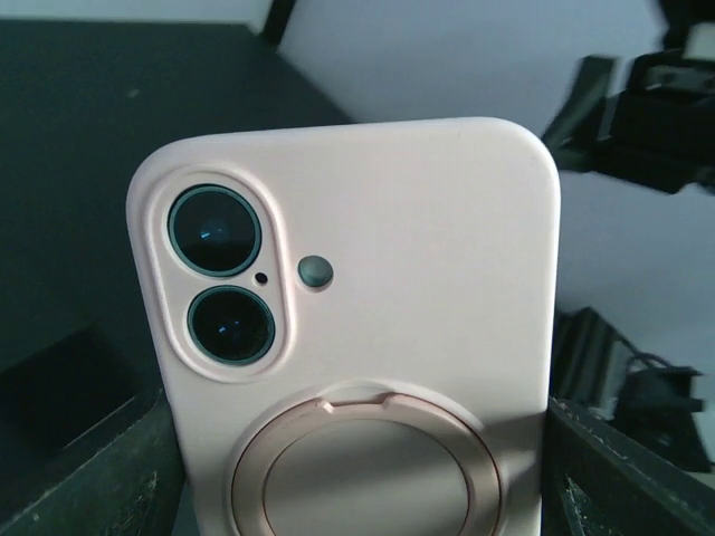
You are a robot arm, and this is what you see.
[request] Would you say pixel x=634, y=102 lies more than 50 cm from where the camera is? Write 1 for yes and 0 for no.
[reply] 0
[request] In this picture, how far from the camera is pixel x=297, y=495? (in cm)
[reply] Pixel x=297, y=495 lies at roughly 9 cm from the camera.
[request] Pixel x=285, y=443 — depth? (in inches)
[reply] Relative to the camera, pixel x=285, y=443 sits at a depth of 3 in.
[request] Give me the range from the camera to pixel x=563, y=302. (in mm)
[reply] Pixel x=563, y=302 lies at roughly 717 mm from the camera.
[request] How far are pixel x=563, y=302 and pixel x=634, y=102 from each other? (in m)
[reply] Measured point to point, pixel x=563, y=302 and pixel x=634, y=102 are 0.52 m apart.
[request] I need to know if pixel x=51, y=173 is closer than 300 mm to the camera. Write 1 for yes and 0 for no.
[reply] 0
